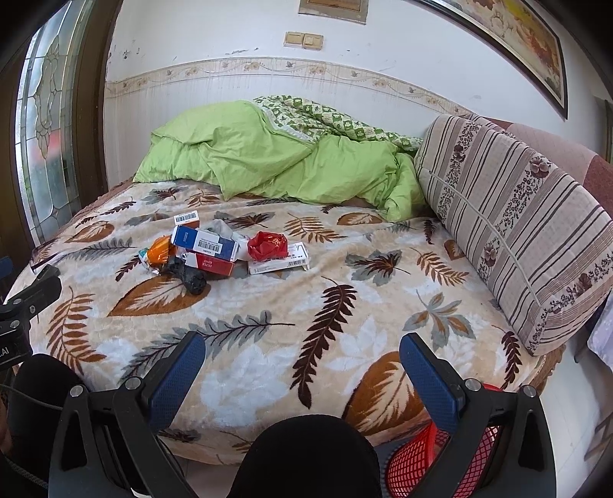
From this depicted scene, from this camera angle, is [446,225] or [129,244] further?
[446,225]

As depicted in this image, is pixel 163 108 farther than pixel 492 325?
Yes

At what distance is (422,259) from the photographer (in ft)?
1.780

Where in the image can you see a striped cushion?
(510, 215)

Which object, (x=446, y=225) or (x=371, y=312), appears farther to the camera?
(x=446, y=225)

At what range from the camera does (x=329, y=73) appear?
31.69 inches

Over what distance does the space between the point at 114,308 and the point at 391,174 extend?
0.902 meters

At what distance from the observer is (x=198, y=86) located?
79.2cm

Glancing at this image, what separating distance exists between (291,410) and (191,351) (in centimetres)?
19.3

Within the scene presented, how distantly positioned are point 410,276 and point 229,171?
0.599 m

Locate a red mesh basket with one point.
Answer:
(412,465)

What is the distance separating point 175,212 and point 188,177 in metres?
0.215

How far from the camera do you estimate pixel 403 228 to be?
64.9cm

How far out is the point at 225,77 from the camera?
785mm

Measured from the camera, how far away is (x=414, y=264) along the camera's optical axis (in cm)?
51.6

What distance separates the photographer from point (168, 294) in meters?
0.333

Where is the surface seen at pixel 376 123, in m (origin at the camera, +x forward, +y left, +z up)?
(0.940, -0.352, 0.675)

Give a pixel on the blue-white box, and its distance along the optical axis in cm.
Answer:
[203,239], 36.1 cm

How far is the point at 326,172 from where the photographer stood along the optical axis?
0.749m

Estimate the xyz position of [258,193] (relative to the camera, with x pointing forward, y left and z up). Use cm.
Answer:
(74.2, 14.6, 23.3)
